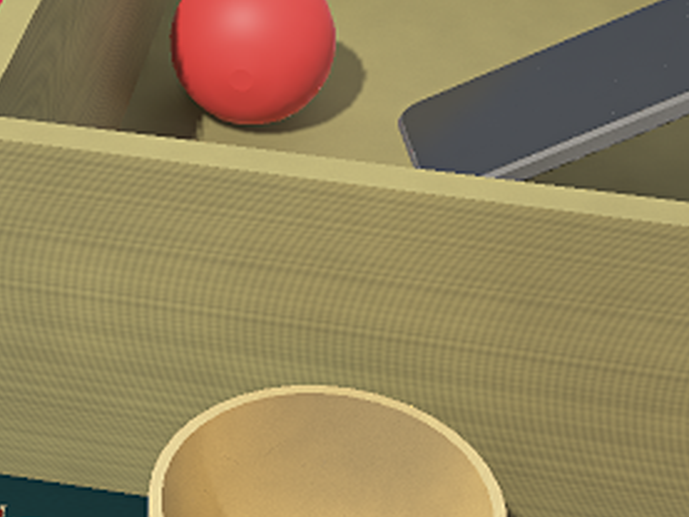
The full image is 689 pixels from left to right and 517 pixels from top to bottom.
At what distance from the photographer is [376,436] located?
0.439m

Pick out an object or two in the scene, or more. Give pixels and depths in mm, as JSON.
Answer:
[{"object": "phone", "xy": [635, 73], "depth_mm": 592}]

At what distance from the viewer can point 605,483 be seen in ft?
1.579

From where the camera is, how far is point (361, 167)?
0.438 metres

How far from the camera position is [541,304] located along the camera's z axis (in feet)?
1.469

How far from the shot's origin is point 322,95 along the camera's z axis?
2.271 feet

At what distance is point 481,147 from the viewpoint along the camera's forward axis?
1.934 feet

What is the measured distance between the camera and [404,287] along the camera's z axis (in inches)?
17.67
